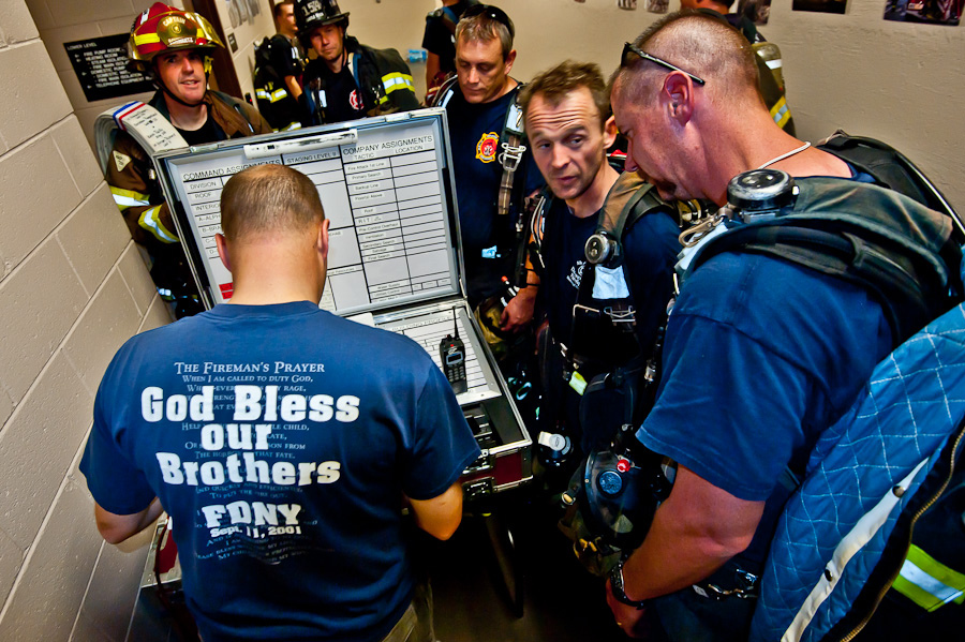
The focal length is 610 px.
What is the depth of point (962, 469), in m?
0.612
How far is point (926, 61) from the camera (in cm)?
127.2
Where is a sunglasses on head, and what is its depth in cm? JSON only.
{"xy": [654, 60], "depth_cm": 78.7}
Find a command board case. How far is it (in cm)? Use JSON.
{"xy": [370, 251], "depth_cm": 121.3}
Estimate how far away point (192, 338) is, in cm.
74.4
